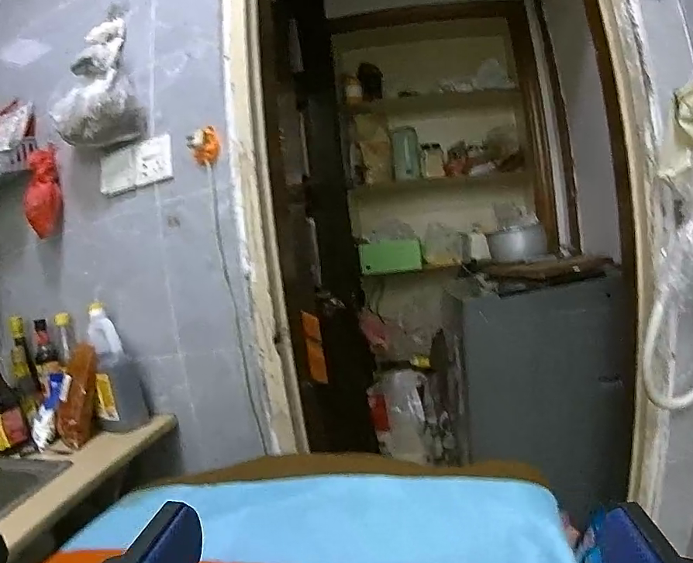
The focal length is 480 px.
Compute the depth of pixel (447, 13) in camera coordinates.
188.2 centimeters
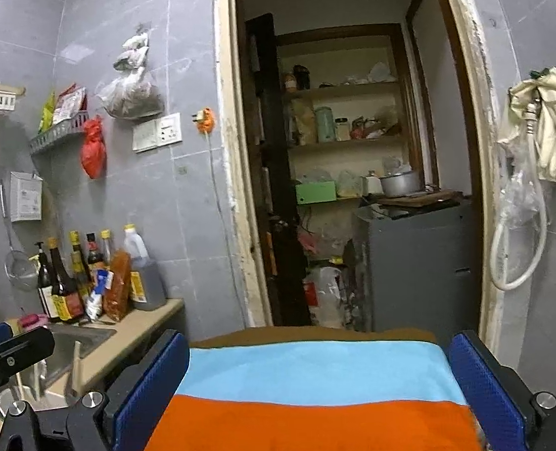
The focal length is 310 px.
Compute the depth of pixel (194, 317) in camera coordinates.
91.9 centimeters
